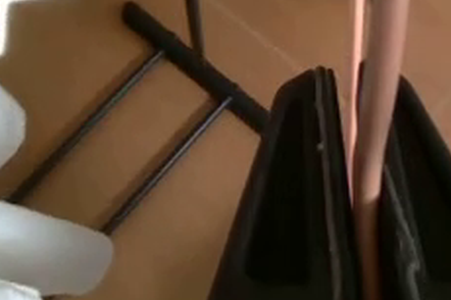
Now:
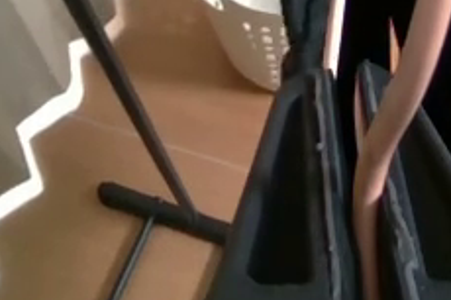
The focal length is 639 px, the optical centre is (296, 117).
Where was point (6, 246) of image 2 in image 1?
[23, 25]
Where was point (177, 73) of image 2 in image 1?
out of view
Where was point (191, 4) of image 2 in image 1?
out of view
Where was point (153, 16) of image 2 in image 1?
out of view
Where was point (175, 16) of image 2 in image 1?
out of view
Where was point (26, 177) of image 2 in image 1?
out of view
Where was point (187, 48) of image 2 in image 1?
out of view
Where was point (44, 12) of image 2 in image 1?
out of view
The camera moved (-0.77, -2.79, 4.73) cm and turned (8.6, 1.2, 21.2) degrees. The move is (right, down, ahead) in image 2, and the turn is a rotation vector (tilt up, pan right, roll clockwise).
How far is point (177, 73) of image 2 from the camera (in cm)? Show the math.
Match in image 1: out of view, so can't triangulate
Depth ≈ 134.4 cm
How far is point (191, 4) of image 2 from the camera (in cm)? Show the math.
Match in image 1: out of view, so can't triangulate
Depth ≈ 143.0 cm
